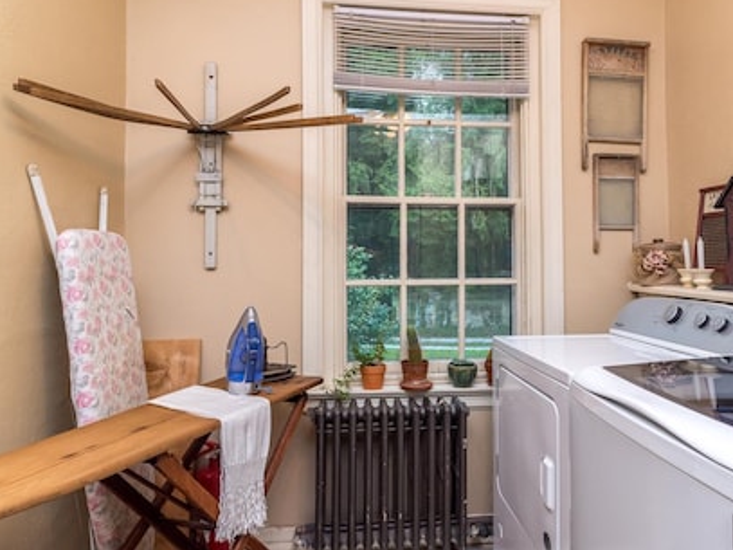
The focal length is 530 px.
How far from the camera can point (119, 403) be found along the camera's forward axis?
1.93 metres

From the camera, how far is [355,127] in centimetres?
255

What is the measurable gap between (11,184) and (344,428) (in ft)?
4.77

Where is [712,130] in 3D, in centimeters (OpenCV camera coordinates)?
(150, -62, 213)

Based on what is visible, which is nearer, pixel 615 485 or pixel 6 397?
pixel 615 485

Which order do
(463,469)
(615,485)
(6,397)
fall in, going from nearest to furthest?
(615,485) < (6,397) < (463,469)

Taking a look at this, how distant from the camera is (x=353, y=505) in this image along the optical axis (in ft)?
7.48

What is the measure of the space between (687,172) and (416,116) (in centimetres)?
130

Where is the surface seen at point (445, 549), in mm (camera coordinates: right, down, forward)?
(346, 1158, 2302)

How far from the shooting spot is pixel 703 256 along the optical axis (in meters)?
2.03

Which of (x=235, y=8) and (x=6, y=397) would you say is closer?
(x=6, y=397)

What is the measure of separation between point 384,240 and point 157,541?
1.56 m

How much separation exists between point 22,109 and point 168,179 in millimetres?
715

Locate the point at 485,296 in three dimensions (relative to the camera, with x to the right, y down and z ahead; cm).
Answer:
(60, 10, 260)

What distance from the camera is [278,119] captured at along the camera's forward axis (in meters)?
2.41

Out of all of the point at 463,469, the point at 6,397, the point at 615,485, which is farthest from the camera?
the point at 463,469

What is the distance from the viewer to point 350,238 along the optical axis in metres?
2.56

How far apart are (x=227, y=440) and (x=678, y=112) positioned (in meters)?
2.39

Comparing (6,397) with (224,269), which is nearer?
(6,397)

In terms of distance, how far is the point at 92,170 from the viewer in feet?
7.07

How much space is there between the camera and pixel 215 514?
5.59ft

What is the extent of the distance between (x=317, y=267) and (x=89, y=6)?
1346mm

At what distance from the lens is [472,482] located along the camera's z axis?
2.48m
